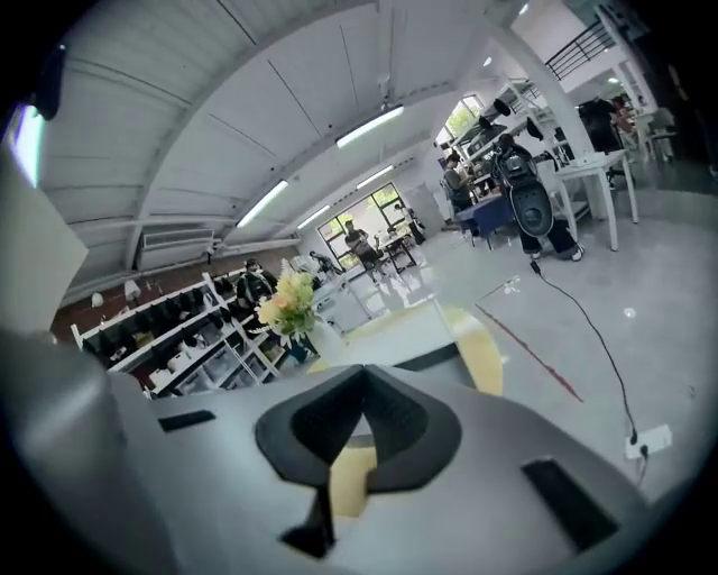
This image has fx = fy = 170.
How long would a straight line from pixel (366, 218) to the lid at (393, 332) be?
About 4.71 meters.

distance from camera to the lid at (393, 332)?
About 0.36 meters.

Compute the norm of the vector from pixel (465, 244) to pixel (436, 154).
About 3.46 meters.

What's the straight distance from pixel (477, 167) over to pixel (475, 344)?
About 3.66 meters.

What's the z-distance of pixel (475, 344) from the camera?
About 0.28 meters.

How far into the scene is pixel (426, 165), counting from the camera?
About 4.36 meters.

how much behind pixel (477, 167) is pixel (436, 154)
About 1.80 meters.

